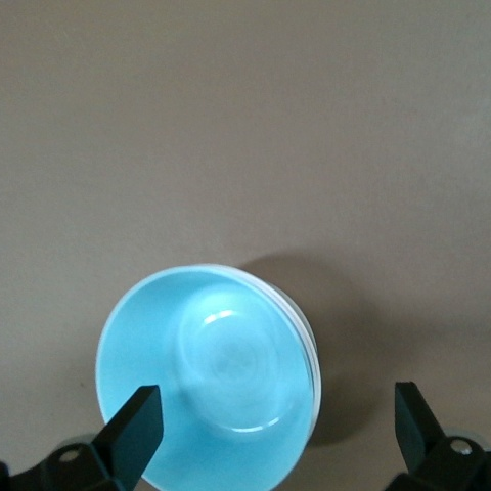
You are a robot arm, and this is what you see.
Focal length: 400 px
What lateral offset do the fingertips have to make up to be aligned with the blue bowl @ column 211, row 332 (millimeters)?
45 mm left.

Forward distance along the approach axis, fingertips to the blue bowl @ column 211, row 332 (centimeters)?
7.3 cm.

